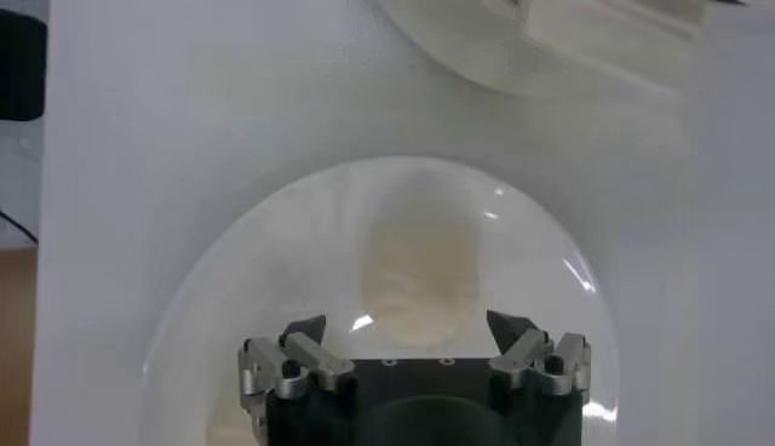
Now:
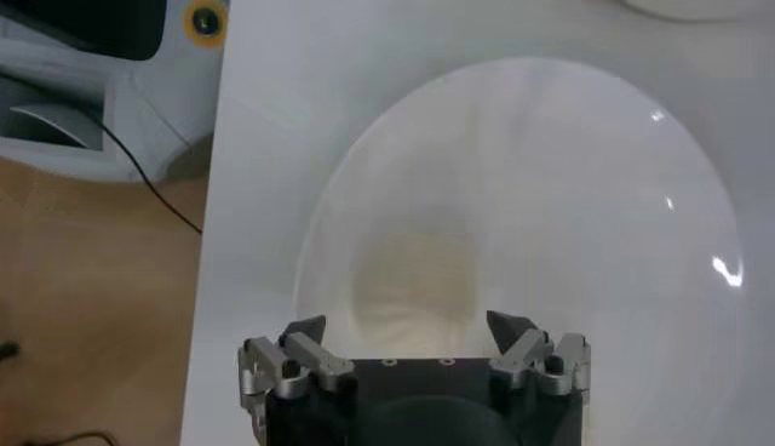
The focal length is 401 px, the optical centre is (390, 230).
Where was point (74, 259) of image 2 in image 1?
out of view
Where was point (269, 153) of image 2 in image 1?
[106, 279]
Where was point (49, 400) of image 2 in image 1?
out of view
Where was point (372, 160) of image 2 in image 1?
[216, 282]
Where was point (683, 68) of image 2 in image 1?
[544, 142]
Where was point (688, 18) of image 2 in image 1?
[542, 95]
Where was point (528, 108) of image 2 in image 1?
[384, 205]
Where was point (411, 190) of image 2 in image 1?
[267, 303]
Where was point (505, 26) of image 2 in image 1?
[359, 117]
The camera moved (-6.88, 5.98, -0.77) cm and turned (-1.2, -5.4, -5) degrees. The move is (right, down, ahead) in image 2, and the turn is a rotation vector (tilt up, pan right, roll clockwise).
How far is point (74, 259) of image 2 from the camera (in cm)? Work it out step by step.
In image 1: out of view, so can't triangulate
Depth by eye ≈ 86.6 cm
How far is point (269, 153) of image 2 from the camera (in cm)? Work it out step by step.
In image 1: (106, 279)
Lens distortion: small
Corrected for the turn = (106, 279) rotated by (1.2, 5.4, 5) degrees = (157, 246)
Parallax in x = 157 - 269 = -112 px
Pixels from centre = 157 - 390 = -233 px
Depth = (focal length * move right - pixels from centre * move ahead) / parallax = (401 * (-6.88) - (-233) * (-0.77)) / (-112) = (-2758.88 - 179.41) / (-112) = -2938.29 / (-112) = 26.2 cm
